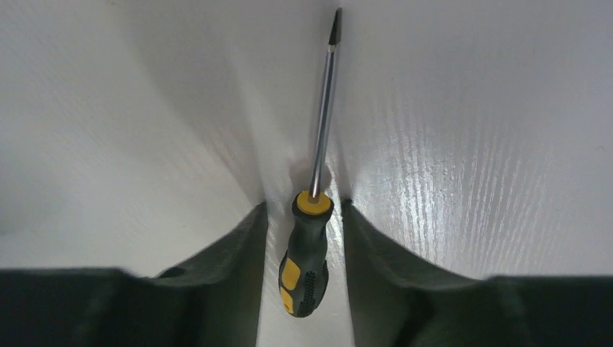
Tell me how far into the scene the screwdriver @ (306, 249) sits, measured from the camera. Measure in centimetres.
around 14.8 centimetres
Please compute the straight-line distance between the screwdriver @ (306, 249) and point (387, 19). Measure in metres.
around 0.102 metres
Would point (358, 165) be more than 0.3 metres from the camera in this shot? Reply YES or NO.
NO
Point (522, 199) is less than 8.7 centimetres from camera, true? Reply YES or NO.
NO
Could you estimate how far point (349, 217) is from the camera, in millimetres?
around 124 millimetres
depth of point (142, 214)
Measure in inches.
around 6.0 inches
